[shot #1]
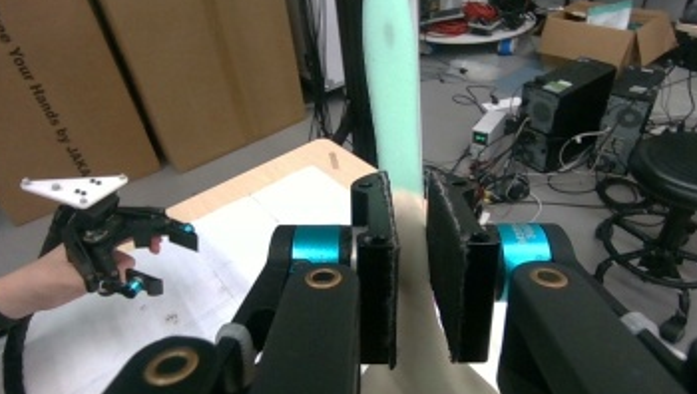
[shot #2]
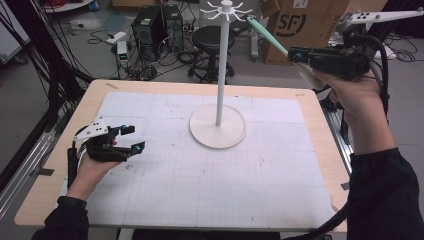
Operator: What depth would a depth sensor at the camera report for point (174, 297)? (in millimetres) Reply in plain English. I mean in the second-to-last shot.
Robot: Point (174, 297) appears at a camera distance of 613mm.
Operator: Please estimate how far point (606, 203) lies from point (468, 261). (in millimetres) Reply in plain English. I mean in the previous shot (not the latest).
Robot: The vector from point (606, 203) to point (468, 261) has a length of 1725mm.
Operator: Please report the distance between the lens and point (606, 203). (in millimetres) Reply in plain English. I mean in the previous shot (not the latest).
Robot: The distance between the camera and point (606, 203) comes out to 1536mm.
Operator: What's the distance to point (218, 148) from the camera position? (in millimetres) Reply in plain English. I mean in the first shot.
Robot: From the look of it, point (218, 148) is 2164mm from the camera.
